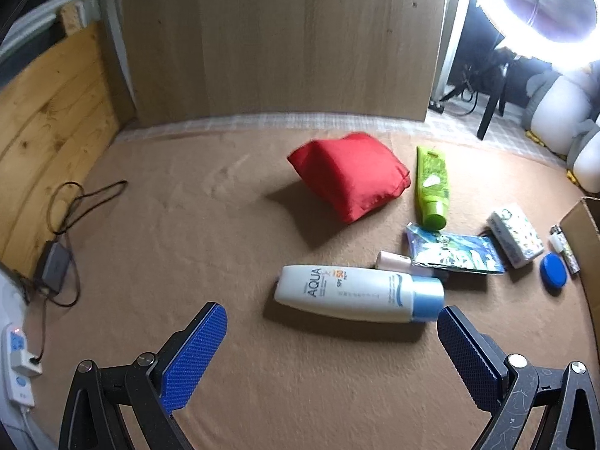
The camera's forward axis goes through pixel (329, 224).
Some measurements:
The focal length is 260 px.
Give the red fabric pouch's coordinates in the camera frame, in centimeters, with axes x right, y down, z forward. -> [2.3, -5.8, 25.4]
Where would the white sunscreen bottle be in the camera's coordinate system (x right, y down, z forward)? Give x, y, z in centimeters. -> [1.9, 5.3, 20.4]
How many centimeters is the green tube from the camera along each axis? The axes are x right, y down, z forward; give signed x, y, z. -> [13.5, -8.9, 32.5]
